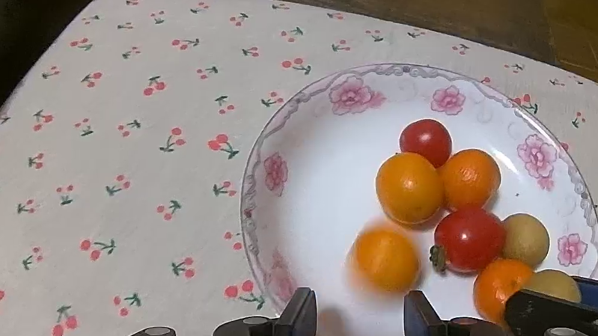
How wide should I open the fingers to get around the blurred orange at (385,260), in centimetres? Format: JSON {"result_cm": 3.1}
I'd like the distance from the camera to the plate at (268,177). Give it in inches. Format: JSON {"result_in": 8.3}
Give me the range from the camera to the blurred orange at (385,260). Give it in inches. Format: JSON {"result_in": 7.6}
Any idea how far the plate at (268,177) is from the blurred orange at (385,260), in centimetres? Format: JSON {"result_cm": 6.8}
